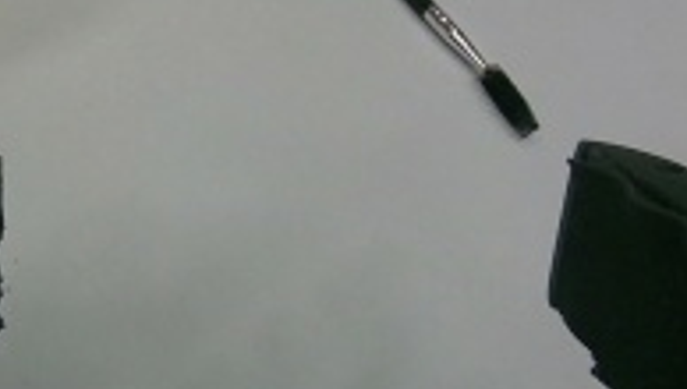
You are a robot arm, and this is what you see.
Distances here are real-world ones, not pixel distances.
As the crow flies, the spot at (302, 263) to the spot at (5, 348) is 76 mm.
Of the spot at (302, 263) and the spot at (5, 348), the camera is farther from the spot at (302, 263).
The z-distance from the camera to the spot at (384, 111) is 240 mm.
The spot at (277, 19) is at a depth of 253 mm.
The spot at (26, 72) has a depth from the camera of 216 mm.
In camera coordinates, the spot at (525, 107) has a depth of 247 mm.
